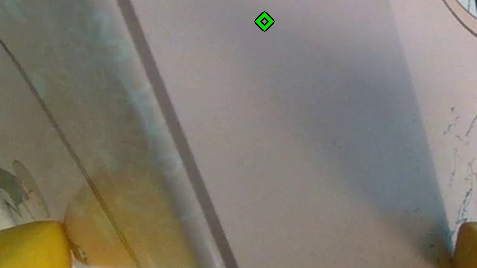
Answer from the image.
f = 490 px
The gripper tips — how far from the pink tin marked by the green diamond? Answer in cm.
5.0 centimeters
